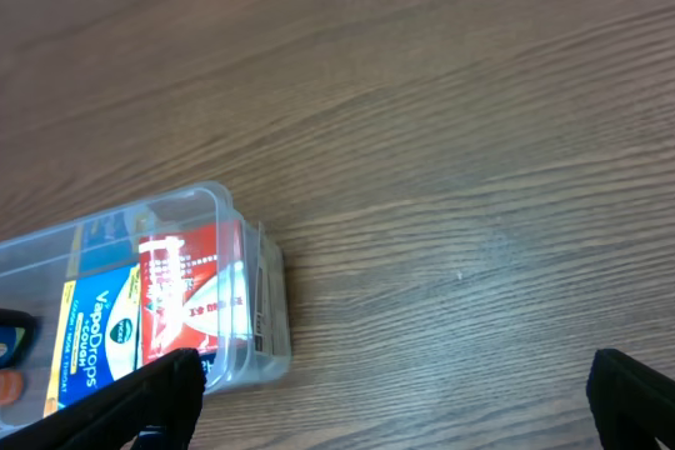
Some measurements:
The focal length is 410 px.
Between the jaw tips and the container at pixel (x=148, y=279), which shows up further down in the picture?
the jaw tips
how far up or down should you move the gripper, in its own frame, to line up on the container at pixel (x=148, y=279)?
down 3.1 inches
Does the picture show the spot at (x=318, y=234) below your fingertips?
no
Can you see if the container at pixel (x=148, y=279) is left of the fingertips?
yes
